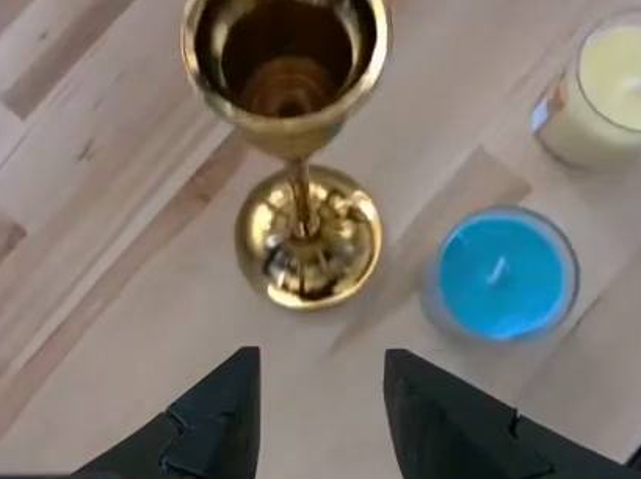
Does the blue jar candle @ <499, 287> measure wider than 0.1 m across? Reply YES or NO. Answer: NO
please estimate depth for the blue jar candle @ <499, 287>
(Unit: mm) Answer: 191 mm
